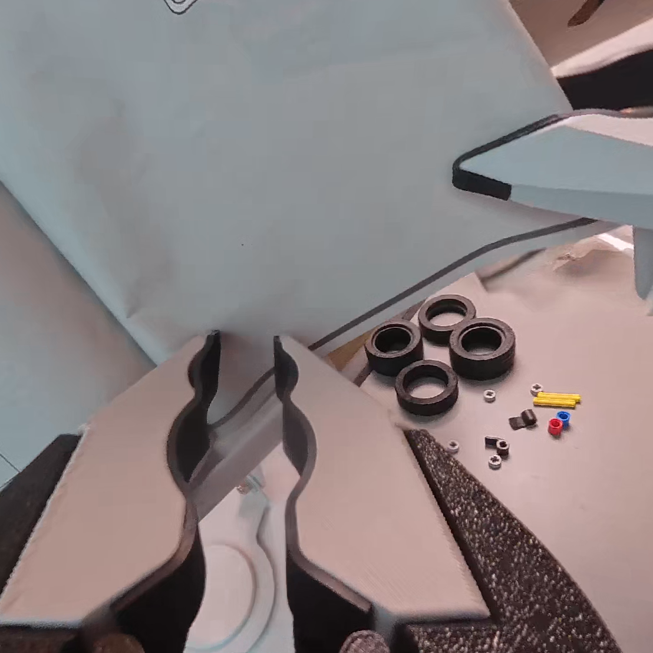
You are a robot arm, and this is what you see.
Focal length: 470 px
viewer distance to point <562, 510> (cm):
28.0
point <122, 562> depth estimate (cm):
6.2
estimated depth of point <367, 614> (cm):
6.3
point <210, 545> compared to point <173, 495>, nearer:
point <173, 495>
